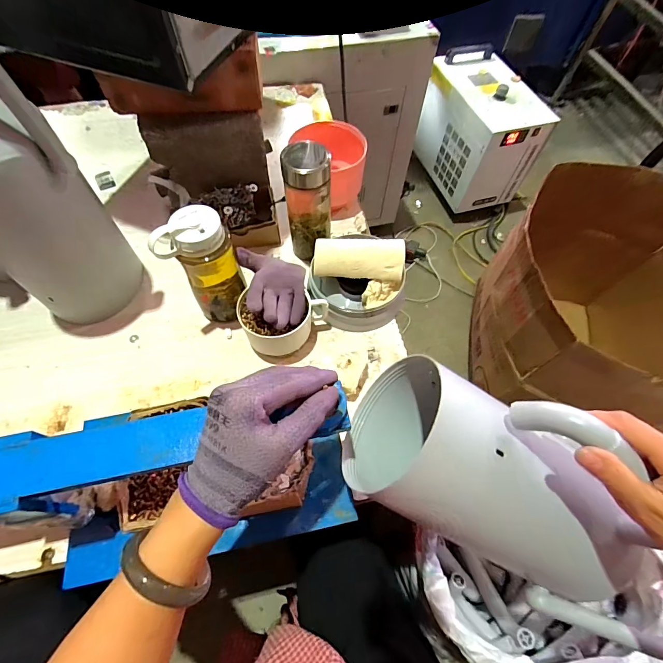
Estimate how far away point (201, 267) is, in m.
0.487
